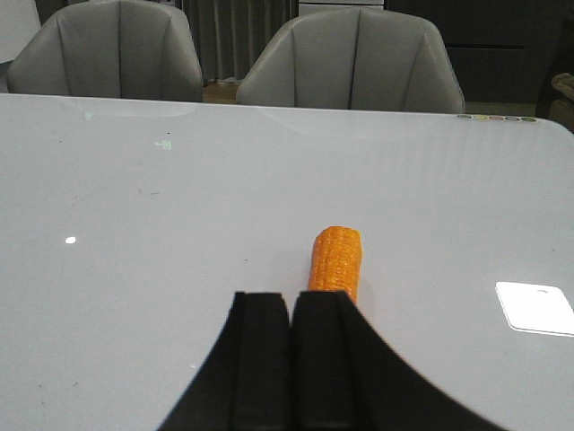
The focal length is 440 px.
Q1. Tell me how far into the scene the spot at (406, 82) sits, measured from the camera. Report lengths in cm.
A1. roughly 93.7 cm

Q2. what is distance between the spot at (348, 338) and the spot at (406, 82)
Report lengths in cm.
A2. roughly 92.6 cm

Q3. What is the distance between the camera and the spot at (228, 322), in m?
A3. roughly 0.100 m

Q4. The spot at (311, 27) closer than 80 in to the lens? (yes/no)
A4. yes

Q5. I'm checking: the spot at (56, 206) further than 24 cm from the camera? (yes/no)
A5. yes

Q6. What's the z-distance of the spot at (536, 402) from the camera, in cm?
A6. roughly 29.0 cm

